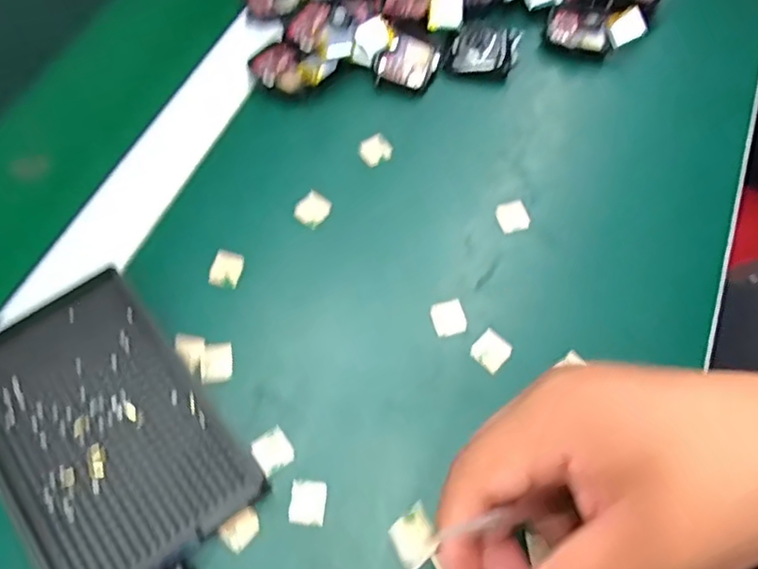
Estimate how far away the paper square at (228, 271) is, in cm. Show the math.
Edge pixels: (231, 251), (220, 287)
True span ~ 2.0 cm
Apparent span = sqrt((231 - 220)**2 + (287 - 251)**2) = 38 px
Focal length ~ 640 px
Distance = focal length * true span / apparent span = 640 * 2.0 / 38 = 33.7 cm
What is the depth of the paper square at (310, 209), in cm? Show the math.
Edge pixels: (323, 196), (301, 223)
True span ~ 2.0 cm
Apparent span = sqrt((323 - 301)**2 + (223 - 196)**2) = 35 px
Distance = focal length * true span / apparent span = 640 * 2.0 / 35 = 36.6 cm
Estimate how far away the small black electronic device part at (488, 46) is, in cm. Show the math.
Edge pixels: (447, 50), (517, 50)
True span ~ 4.5 cm
Apparent span = 517 - 447 = 70 px
Distance = focal length * true span / apparent span = 640 * 4.5 / 70 = 41.1 cm
